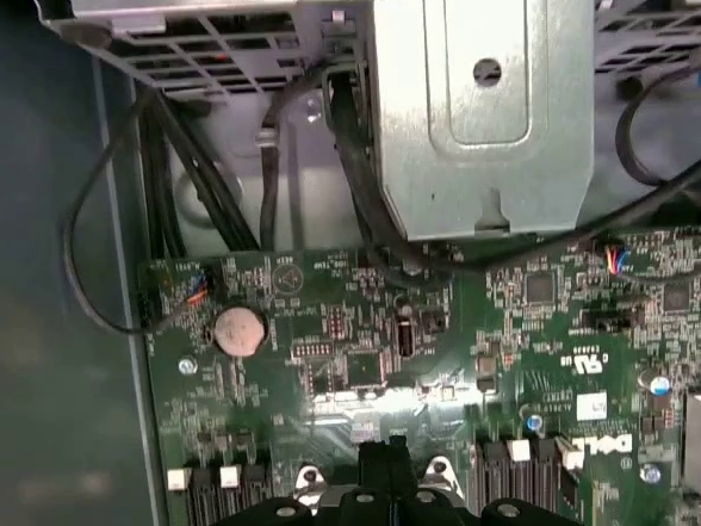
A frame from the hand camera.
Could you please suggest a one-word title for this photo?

Electronics

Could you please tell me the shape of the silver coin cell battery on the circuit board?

Round and flat, like a disc

How much distance separates the camera from the metal cage near <479, 116> (cm)? A rough figure will do.

~10 cm.

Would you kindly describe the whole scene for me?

The photo looks into the inside of a computer, with a green circuit board covered in small components across the lower part. Above it are silver metal parts, some with slotted openings, and several dark cables run across and around the board. The dark gripper of the robot or hand-held device shows at the bottom edge.

what depth is point <447, 517> at
[cm] A rough figure will do.

~10 cm.

